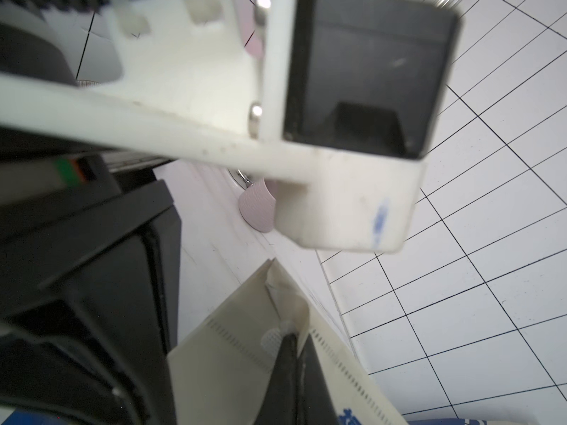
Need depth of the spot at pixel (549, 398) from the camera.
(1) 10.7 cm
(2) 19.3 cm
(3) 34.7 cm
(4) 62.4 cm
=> 3
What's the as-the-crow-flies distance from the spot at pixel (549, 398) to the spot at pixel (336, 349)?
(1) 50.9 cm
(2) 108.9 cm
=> 1
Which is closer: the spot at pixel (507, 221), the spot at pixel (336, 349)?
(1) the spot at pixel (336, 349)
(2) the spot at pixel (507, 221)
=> 1
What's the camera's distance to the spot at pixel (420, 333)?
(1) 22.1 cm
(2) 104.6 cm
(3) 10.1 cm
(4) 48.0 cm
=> 4
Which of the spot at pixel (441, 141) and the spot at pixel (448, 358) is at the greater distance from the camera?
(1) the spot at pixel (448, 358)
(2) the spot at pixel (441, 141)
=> 2
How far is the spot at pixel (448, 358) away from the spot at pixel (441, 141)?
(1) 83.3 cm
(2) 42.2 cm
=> 2
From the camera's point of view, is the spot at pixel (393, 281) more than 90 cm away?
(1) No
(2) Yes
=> 1
